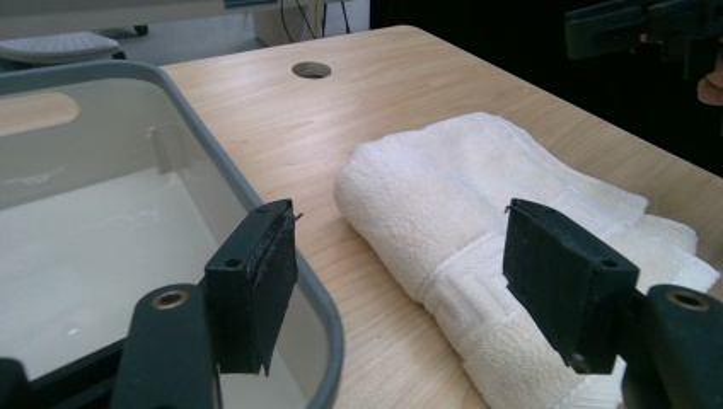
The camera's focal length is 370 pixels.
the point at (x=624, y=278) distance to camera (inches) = 3
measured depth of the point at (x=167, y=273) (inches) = 9
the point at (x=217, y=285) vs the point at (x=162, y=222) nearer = point at (x=217, y=285)
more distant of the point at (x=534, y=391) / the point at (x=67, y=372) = point at (x=534, y=391)
